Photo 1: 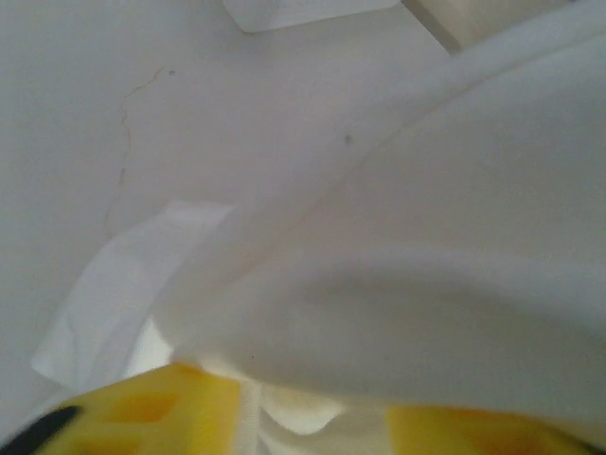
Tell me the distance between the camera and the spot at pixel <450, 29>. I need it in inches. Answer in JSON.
{"result_in": 24.3}
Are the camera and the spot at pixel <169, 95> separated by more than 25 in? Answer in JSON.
{"result": false}
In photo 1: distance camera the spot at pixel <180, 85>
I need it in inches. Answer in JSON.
{"result_in": 15.2}
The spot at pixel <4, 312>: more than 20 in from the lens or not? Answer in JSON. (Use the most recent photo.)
{"result": false}
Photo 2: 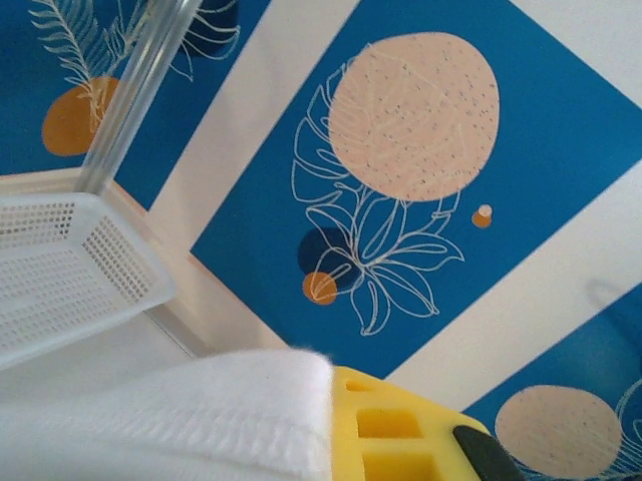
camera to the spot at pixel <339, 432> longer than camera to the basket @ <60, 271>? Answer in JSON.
{"result": false}
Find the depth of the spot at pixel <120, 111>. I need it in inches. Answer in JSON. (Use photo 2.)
{"result_in": 26.8}
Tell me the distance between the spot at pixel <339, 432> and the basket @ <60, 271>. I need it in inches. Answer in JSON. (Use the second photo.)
{"result_in": 30.0}
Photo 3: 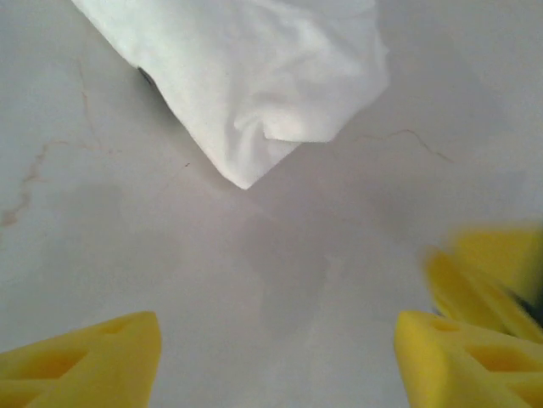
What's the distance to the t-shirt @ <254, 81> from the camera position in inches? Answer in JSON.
{"result_in": 6.8}
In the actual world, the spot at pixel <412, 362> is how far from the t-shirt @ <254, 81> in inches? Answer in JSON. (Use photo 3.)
{"result_in": 5.7}
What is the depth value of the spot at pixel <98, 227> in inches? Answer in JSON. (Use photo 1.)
{"result_in": 12.0}
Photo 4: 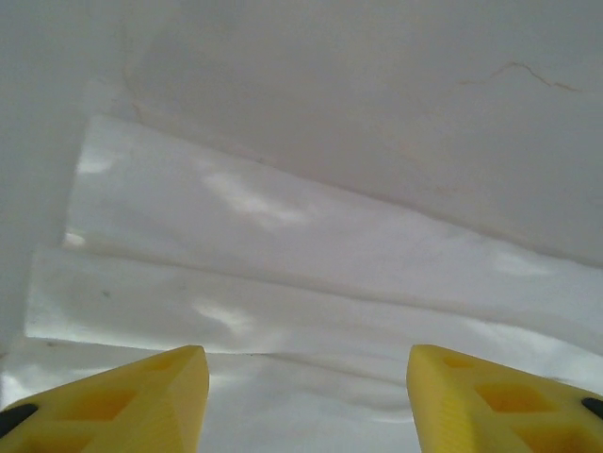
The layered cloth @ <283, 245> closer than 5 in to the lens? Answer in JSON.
{"result": false}
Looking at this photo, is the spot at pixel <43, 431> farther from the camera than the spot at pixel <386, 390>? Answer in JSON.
{"result": false}
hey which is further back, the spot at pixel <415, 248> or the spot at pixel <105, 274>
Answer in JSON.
{"result": "spot at pixel <415, 248>"}
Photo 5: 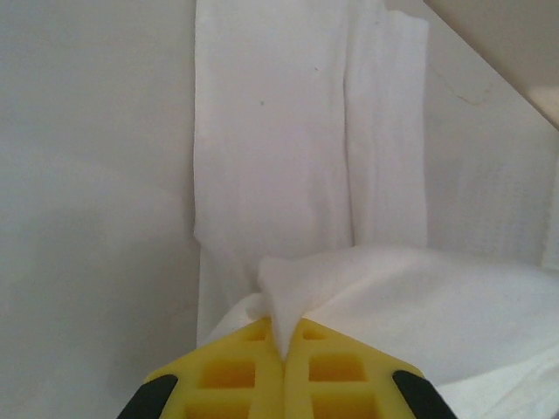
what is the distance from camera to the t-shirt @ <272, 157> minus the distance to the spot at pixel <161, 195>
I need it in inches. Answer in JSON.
{"result_in": 1.6}
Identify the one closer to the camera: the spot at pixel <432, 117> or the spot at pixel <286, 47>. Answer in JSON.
{"result": "spot at pixel <286, 47>"}
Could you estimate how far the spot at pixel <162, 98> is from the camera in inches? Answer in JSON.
{"result_in": 7.9}
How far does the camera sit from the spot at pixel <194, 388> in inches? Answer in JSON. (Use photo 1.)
{"result_in": 2.8}
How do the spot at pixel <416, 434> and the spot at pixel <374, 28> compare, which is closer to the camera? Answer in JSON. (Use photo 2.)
{"result": "spot at pixel <416, 434>"}
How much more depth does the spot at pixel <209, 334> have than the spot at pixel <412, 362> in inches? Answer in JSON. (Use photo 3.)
{"result_in": 4.8}
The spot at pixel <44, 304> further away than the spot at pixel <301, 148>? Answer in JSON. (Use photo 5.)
{"result": false}
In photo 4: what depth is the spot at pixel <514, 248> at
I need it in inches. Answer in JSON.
{"result_in": 10.2}
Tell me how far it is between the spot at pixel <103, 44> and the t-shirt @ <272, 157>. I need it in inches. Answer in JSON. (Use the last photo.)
{"result_in": 4.6}
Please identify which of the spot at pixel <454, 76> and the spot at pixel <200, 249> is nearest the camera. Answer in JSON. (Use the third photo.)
{"result": "spot at pixel <200, 249>"}
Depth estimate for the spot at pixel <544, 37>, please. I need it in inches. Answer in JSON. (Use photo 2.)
{"result_in": 19.1}
